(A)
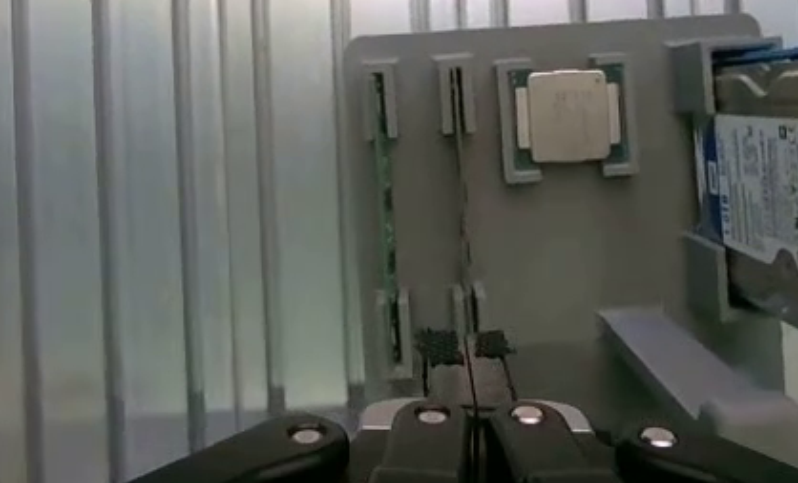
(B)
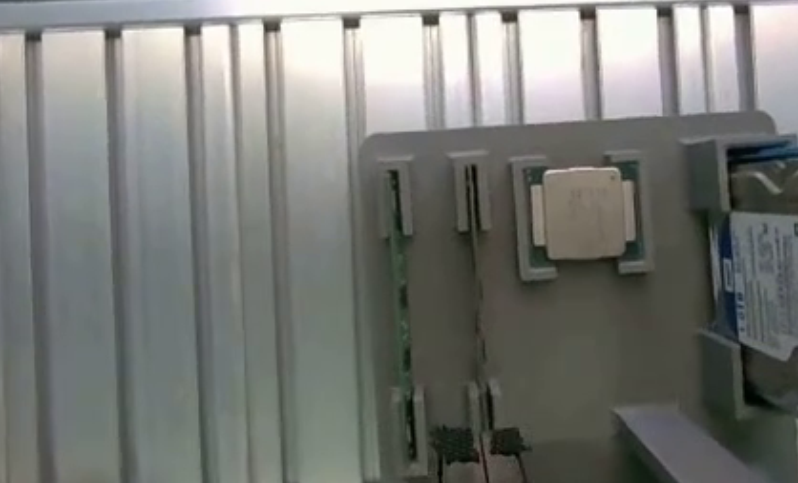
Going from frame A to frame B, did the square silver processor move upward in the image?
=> no
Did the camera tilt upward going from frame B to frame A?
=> no
